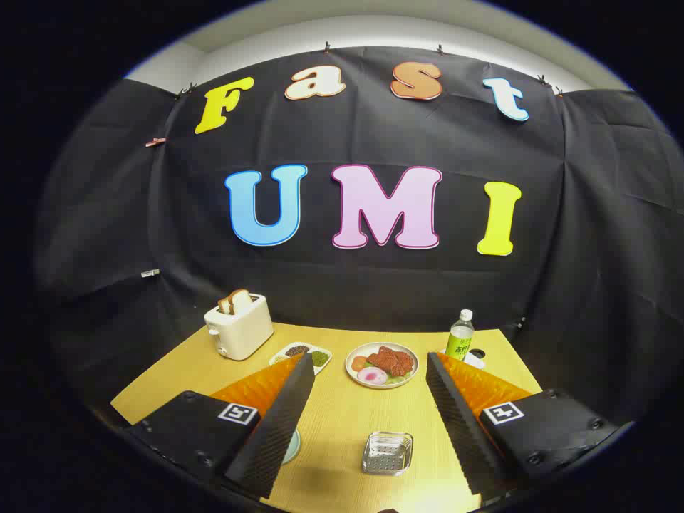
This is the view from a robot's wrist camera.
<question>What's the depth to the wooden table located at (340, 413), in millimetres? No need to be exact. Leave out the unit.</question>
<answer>416</answer>
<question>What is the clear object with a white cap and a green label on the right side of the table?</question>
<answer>A plastic drink bottle</answer>
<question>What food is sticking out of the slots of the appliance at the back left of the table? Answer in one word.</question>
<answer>Bread</answer>
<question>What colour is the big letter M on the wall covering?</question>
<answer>The letter M is light purple.</answer>
